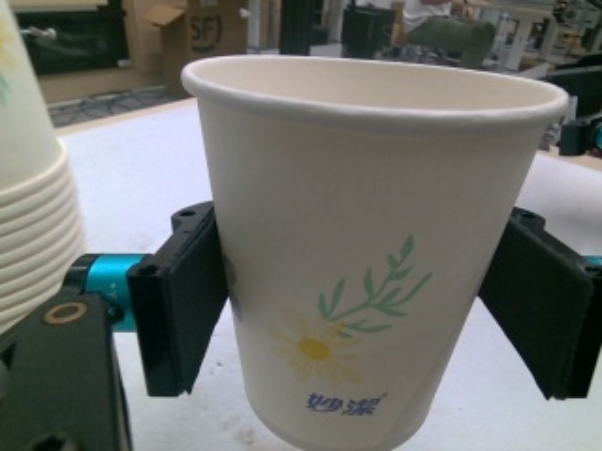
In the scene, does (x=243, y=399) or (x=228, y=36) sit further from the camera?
(x=228, y=36)

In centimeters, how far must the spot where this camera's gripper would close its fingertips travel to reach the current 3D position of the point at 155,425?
11.8

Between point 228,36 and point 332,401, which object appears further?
point 228,36

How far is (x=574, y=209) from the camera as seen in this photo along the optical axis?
36.9cm

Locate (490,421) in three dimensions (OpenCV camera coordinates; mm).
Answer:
(85, 89, 180)

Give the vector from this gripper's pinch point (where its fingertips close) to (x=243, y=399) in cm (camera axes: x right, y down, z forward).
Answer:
(-3.9, 7.0, 6.8)

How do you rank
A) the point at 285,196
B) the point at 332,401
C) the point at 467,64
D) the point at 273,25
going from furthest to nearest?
1. the point at 467,64
2. the point at 273,25
3. the point at 332,401
4. the point at 285,196

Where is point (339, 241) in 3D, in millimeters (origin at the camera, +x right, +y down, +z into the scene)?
(6, 3, 65)

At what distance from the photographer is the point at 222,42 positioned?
248.7cm

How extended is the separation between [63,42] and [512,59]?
2.557 metres

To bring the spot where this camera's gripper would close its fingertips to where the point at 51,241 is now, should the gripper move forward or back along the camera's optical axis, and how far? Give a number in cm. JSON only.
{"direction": "forward", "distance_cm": 4.0}

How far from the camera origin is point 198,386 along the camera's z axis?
0.609 ft

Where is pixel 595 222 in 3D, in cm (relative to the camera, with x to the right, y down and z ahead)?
(26.1, -0.2, 34.9)

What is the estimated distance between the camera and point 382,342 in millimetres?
76

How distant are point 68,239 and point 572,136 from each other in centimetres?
29.9

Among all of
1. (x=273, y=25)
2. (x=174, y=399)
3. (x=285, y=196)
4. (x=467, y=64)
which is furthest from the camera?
(x=467, y=64)

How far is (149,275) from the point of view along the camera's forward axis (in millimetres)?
73

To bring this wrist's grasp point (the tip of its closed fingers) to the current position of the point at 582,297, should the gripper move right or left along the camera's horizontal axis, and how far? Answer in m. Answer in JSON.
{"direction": "right", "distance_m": 0.034}

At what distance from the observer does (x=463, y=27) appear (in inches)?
100.72

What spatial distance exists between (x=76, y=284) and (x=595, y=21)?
179.7 cm

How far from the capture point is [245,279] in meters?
0.082

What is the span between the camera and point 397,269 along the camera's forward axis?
6.7cm

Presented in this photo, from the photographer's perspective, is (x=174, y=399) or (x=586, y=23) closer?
(x=174, y=399)

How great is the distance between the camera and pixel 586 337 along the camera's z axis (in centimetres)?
6.9

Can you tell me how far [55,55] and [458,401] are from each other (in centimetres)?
275.8
